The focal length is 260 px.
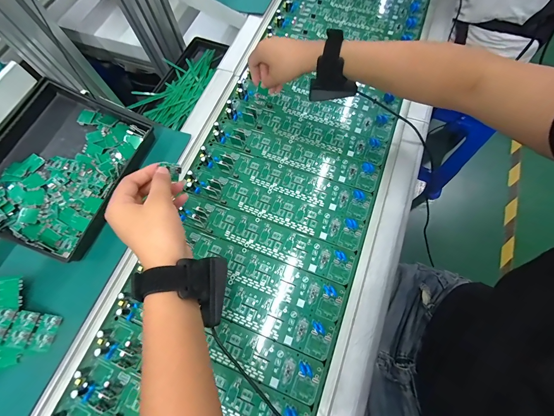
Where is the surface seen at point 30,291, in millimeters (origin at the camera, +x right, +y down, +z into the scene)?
(-341, 115, 360)

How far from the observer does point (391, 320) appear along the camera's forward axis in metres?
0.466

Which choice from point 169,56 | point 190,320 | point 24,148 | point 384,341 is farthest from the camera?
point 169,56

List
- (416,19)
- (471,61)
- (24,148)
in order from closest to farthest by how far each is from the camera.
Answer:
(471,61) → (24,148) → (416,19)

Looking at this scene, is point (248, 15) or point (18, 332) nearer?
point (18, 332)

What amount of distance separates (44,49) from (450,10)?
831 millimetres

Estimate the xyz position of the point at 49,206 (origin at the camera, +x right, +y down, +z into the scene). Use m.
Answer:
(-0.326, -0.001, 0.374)

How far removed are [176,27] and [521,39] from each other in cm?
87.0

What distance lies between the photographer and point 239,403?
318mm

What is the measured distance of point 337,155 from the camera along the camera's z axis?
43.3 centimetres

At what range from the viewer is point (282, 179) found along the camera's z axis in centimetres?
42.1

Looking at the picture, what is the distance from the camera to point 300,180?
1.367 feet

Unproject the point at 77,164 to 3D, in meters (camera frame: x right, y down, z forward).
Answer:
(-0.304, -0.066, 0.397)

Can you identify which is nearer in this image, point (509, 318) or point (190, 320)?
point (190, 320)

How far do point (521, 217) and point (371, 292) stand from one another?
4.476ft

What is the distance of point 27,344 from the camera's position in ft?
1.104

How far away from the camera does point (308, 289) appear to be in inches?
14.12

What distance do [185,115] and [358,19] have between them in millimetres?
428

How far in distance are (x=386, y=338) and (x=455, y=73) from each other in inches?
16.51

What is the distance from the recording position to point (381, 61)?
1.099ft

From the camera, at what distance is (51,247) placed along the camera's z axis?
1.176 feet

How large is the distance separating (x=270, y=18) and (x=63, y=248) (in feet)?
1.839

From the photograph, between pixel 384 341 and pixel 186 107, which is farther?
pixel 186 107
